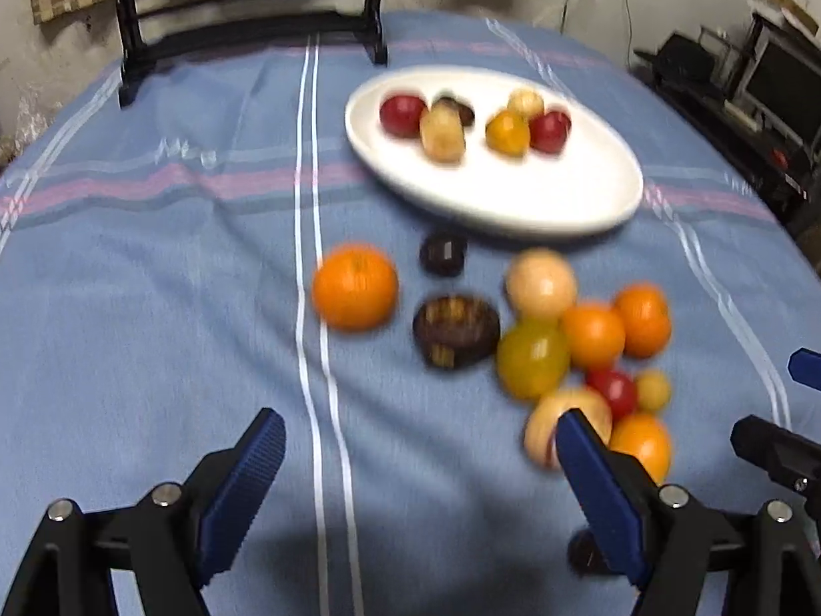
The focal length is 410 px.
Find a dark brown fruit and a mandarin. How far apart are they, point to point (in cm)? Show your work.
Dark brown fruit: at (457, 331), depth ≈ 20.3 cm
Mandarin: at (356, 287), depth ≈ 20.1 cm
Offset across the image ≈ 5.5 cm
Depth offset = 20.3 − 20.1 = 0.2 cm
Distance = √(offset across the image² + depth offset²) = √(5.5² + 0.2²) = 5.5 cm
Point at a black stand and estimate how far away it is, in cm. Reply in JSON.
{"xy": [249, 23], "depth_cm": 42.6}
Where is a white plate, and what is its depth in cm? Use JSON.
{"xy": [553, 199], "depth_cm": 31.2}
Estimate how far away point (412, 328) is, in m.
0.227
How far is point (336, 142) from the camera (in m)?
0.329
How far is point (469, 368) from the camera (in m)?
0.208
